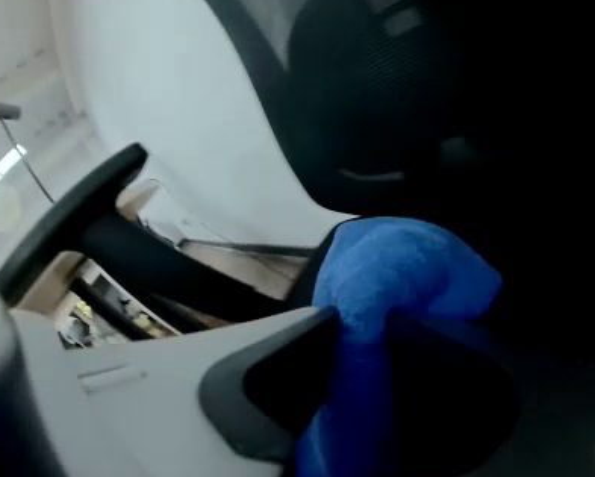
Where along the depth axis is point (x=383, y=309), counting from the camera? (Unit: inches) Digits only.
3.9
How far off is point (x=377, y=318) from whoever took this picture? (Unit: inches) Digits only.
3.9
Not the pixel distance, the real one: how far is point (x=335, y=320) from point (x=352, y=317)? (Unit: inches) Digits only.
0.3
